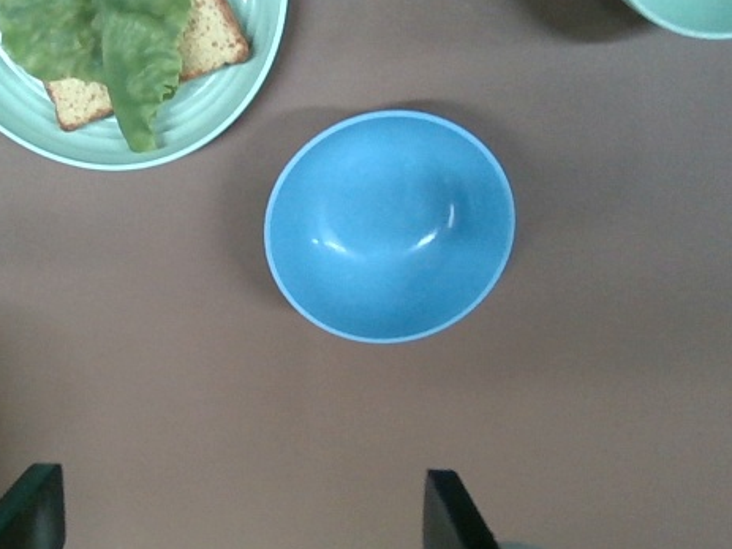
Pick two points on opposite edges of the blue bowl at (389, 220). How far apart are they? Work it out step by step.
True size ≈ 13.5 cm
Edge pixels: (264, 227), (514, 227)
Size in the image = 514 - 264 = 250 px
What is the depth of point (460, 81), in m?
0.352
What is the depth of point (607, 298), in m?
0.406
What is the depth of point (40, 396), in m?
0.453
